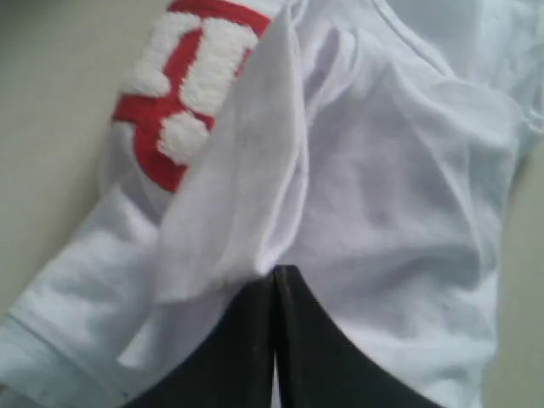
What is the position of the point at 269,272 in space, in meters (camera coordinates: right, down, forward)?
(0.000, 0.023, 0.110)

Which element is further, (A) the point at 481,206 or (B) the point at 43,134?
(B) the point at 43,134

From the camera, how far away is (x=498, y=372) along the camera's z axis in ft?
0.569

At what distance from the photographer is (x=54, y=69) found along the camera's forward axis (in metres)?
0.225

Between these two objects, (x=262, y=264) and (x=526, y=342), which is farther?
(x=526, y=342)

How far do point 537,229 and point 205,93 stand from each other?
16.2 centimetres

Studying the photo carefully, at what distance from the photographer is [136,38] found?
233 millimetres

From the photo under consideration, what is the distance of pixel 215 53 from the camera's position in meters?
0.165

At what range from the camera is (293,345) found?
0.077m

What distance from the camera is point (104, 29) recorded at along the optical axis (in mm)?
235

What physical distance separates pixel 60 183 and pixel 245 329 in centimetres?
15.7

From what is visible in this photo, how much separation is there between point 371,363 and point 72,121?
0.643 feet

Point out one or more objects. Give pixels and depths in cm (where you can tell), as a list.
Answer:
- T-shirt (382,186)
- red strip (175,92): 15.8 cm

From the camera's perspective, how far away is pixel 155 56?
0.166 meters

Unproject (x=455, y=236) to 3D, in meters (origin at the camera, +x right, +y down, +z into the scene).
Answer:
(0.067, 0.019, 0.153)

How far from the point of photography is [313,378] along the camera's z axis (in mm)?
66

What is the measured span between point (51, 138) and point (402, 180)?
17.0cm

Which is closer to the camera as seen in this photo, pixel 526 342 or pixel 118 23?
pixel 526 342
